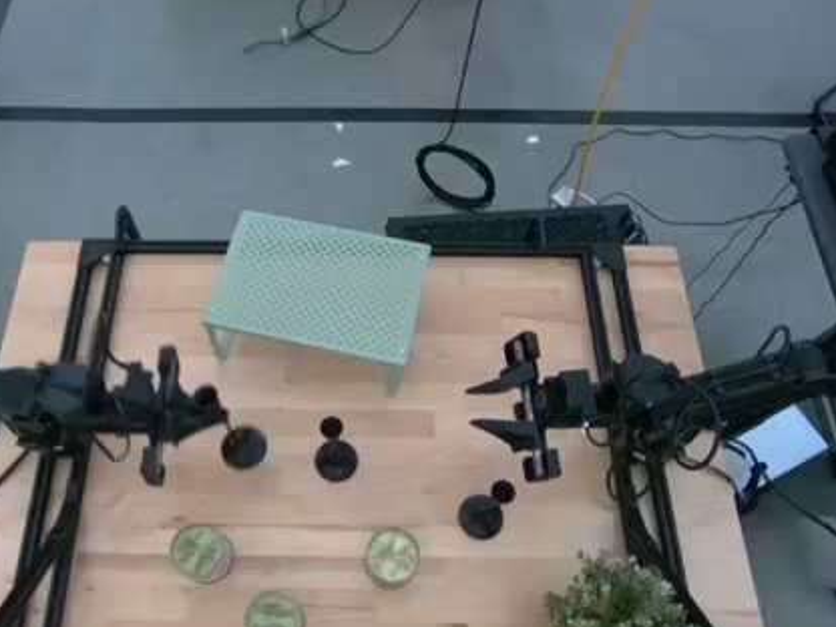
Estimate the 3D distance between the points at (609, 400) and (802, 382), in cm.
20.7
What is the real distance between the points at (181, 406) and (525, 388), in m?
0.44
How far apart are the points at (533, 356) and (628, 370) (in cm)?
10.9
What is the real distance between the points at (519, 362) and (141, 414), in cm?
46.1
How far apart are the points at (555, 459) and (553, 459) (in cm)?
0.3
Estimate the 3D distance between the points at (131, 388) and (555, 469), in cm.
49.8
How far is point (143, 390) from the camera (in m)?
0.76
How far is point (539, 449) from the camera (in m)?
0.76
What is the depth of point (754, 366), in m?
0.75
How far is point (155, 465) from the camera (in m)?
0.76
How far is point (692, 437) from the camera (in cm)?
89.5
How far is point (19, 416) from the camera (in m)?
0.80
